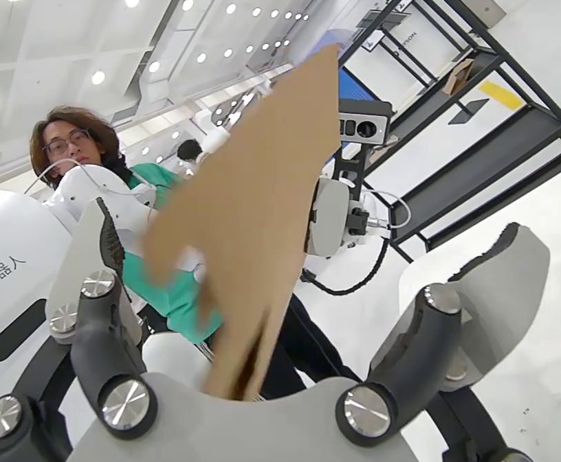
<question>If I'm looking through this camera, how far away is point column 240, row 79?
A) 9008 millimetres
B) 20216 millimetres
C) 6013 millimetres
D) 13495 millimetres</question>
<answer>C) 6013 millimetres</answer>
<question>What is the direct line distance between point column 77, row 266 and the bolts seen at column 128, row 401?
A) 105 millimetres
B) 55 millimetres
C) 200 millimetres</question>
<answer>B) 55 millimetres</answer>
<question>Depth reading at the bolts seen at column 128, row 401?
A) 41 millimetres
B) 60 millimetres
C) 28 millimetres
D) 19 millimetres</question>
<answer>B) 60 millimetres</answer>
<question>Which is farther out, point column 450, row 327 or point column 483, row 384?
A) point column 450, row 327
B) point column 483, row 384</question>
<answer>B) point column 483, row 384</answer>
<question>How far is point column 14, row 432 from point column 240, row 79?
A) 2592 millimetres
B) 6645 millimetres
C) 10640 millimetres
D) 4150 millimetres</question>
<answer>B) 6645 millimetres</answer>
